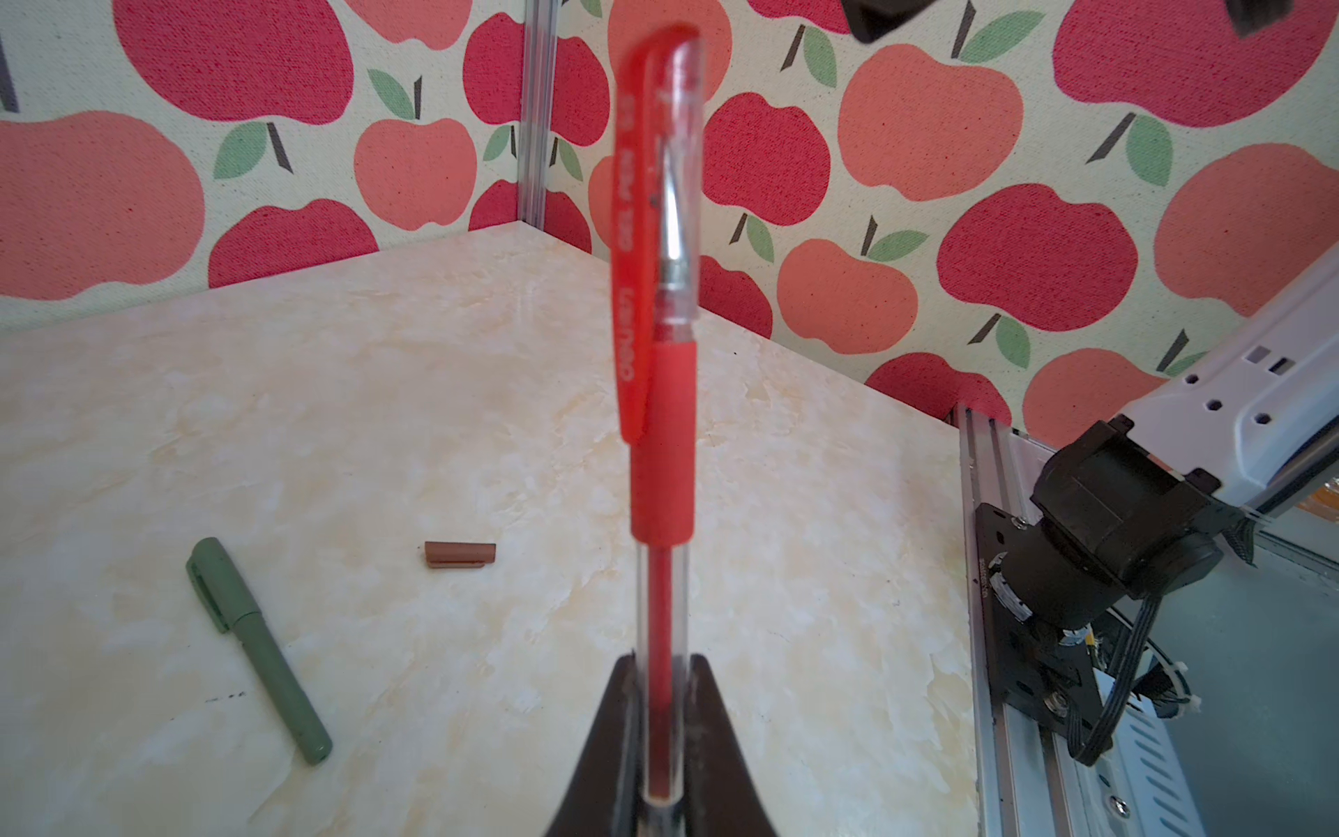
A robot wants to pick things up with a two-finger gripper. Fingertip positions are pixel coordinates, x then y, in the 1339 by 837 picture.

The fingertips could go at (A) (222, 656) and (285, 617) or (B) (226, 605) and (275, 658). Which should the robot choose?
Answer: A

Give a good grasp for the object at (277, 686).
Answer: [[215, 669], [296, 620]]

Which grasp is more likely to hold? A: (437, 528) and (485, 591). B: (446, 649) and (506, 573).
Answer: A

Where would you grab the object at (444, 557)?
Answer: [[455, 582], [465, 537]]

